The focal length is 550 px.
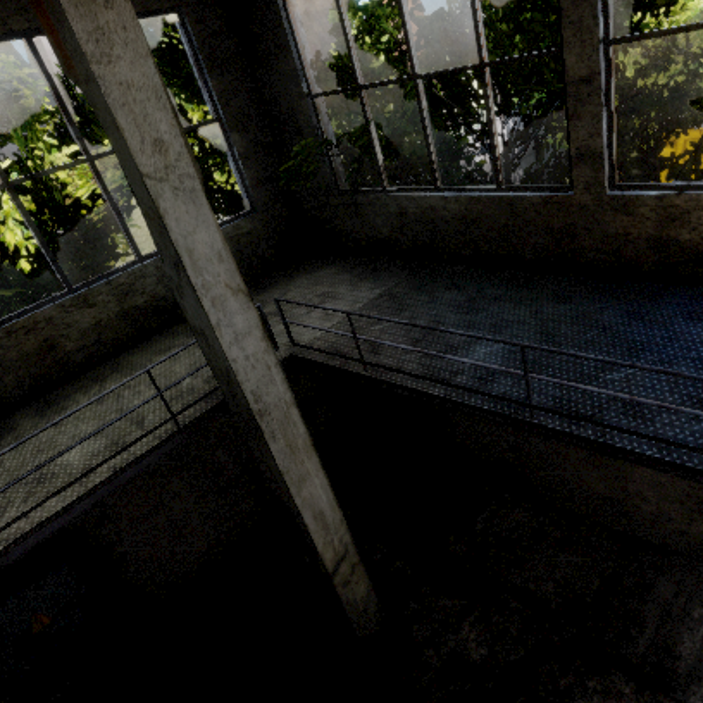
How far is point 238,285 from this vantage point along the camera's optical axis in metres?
5.11

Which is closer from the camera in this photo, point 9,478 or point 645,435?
point 645,435

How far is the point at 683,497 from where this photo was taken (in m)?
6.44

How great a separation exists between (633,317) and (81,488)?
5193 mm

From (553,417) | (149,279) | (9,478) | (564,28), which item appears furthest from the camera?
(149,279)

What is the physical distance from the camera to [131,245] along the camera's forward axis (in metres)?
7.54

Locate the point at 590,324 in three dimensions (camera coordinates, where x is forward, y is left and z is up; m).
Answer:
(5.01, -2.29, 0.25)

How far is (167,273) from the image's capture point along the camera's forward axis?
5065 mm

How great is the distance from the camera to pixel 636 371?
4.22m

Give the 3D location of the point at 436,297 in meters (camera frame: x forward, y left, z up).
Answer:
(6.48, -1.05, 0.64)

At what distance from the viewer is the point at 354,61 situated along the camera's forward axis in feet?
22.4

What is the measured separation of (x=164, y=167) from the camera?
452 centimetres

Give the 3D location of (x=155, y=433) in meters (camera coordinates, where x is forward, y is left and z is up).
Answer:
(5.58, 1.83, -0.80)

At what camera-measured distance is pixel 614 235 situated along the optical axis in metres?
5.43

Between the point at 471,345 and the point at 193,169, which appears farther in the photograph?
the point at 471,345

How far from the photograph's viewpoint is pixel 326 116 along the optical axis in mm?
7910

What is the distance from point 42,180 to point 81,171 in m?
0.83

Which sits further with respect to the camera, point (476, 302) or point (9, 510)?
point (476, 302)

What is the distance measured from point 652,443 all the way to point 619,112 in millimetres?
7809

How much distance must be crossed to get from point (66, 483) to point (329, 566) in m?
2.95

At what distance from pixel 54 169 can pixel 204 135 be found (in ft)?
40.8

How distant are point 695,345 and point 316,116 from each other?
5763mm

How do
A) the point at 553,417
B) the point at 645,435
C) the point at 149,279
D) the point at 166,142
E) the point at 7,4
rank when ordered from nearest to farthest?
the point at 645,435 → the point at 553,417 → the point at 166,142 → the point at 7,4 → the point at 149,279
